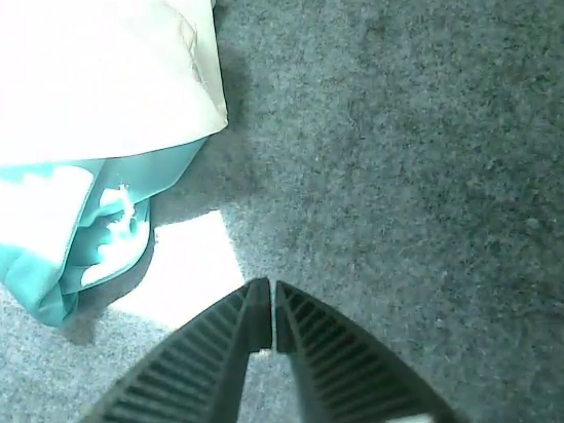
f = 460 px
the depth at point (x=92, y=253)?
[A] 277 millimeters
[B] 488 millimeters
A
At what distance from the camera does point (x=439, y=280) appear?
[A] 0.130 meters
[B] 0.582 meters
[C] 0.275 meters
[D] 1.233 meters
C
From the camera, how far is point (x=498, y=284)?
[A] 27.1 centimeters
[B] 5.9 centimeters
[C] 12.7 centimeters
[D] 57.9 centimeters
A
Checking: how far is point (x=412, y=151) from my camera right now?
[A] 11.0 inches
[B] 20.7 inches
A
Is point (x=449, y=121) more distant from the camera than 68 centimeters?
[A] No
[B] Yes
A
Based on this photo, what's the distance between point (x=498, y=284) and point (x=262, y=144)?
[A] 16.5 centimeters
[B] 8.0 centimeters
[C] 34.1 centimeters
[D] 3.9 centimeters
A
